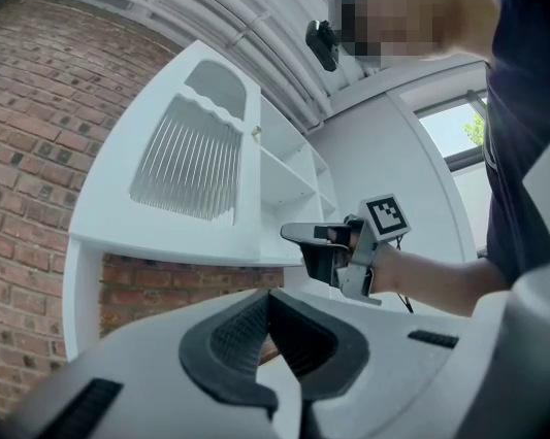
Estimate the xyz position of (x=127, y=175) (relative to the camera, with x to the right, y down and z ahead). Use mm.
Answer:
(-198, -59, 156)

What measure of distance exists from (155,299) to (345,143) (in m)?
1.710

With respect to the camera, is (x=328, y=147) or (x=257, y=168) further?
(x=328, y=147)

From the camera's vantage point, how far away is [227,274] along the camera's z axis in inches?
23.52

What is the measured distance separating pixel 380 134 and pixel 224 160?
1.460 meters

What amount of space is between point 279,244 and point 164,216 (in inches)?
24.36

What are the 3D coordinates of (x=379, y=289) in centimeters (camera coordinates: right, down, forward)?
(14.9, 10.0, 19.0)

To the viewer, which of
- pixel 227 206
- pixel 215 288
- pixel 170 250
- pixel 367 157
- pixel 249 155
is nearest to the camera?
pixel 170 250

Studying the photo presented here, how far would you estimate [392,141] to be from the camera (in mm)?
1051

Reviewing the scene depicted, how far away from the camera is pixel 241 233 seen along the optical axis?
285mm

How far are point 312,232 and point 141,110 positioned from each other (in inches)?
13.52

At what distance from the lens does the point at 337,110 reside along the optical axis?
136.9 centimetres

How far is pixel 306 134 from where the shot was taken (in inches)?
58.31

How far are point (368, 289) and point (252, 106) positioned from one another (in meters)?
0.547

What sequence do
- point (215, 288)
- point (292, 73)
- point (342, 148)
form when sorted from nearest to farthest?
1. point (215, 288)
2. point (292, 73)
3. point (342, 148)

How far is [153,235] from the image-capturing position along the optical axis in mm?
172

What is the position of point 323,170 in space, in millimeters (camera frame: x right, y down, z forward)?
(339, -341, 1033)

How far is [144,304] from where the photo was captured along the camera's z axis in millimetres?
341

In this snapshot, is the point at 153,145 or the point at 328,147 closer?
the point at 153,145

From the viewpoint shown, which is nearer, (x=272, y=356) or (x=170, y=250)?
(x=170, y=250)

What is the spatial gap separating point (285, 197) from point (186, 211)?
56.2cm

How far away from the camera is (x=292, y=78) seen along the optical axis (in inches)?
39.20

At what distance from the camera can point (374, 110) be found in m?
1.181
